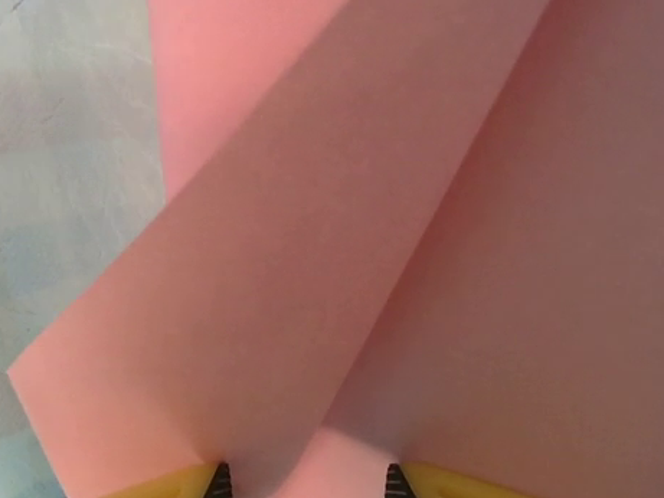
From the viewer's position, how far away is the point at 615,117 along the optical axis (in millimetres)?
58

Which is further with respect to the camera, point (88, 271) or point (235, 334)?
point (88, 271)

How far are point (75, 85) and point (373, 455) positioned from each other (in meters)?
0.102

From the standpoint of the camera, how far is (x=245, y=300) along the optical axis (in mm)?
92

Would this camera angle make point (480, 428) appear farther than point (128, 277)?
No

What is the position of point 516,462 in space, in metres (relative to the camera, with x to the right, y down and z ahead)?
(0.025, 0.029, 0.076)

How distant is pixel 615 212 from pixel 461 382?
0.101 feet

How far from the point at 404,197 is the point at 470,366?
2.4 centimetres

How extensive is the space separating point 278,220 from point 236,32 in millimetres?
30

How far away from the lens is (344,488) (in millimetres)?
101

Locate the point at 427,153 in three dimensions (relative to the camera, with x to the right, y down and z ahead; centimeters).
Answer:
(1.2, -1.2, 7.3)

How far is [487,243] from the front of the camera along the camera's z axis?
71mm

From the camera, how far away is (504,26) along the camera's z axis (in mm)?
63

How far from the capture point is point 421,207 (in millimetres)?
76

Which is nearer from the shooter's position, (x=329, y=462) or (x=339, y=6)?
(x=339, y=6)

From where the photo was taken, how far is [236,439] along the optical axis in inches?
3.90

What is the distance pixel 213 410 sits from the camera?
0.098 metres

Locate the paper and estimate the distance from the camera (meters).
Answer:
(422,219), 0.076 meters
